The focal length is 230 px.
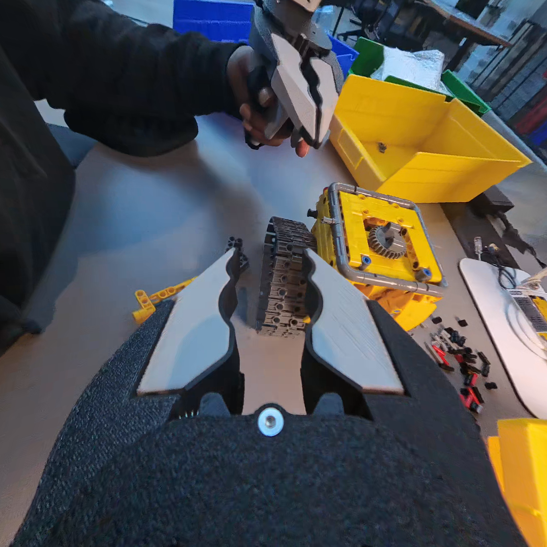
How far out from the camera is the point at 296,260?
0.622 ft

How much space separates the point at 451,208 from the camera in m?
0.451

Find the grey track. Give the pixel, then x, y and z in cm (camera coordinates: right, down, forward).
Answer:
(282, 281), at (0.8, 0.7, 19.1)

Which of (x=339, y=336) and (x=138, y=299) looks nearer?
(x=339, y=336)

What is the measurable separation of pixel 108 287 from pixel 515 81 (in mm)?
6148

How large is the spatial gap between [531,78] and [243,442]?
601.9cm

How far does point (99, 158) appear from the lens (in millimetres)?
289

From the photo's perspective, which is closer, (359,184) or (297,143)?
(297,143)

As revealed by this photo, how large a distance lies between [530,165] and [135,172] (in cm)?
455.3

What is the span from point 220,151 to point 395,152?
39.4cm

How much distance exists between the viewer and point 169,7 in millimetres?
2357

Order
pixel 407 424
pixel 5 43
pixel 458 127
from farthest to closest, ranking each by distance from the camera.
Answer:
pixel 458 127
pixel 5 43
pixel 407 424

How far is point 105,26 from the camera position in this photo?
24.2 centimetres

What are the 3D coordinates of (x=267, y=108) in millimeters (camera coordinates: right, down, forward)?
(-6, -158, 221)

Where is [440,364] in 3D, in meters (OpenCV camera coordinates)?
(0.190, 0.103, 0.260)

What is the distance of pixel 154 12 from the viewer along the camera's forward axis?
7.342 ft

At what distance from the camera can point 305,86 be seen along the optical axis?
0.585 feet

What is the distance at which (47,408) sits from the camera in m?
0.161
